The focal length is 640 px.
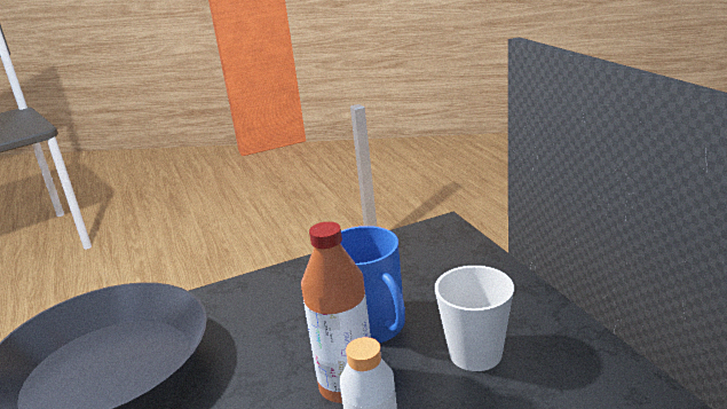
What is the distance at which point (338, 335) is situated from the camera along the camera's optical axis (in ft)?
2.033

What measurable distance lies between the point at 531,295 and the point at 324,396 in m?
0.293

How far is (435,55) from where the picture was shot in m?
2.880

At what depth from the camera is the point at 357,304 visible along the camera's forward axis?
2.025 feet

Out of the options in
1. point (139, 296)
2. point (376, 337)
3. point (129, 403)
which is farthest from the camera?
point (139, 296)

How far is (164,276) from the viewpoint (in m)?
2.141

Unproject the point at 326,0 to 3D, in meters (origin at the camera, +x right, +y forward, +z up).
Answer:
(-0.162, 2.834, 0.910)

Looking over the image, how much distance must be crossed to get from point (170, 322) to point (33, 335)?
15.4 cm

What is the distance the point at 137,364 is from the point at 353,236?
288 mm

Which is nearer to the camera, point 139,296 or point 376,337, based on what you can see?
point 376,337

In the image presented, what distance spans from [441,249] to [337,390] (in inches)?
12.57

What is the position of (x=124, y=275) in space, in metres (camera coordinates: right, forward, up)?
(-0.805, 2.175, -0.239)

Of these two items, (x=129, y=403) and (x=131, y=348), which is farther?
(x=131, y=348)

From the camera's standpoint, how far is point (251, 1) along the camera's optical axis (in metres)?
2.805

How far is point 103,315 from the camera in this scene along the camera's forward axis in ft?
2.689

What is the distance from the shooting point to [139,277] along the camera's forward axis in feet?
7.058

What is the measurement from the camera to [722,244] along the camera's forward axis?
26.45 inches
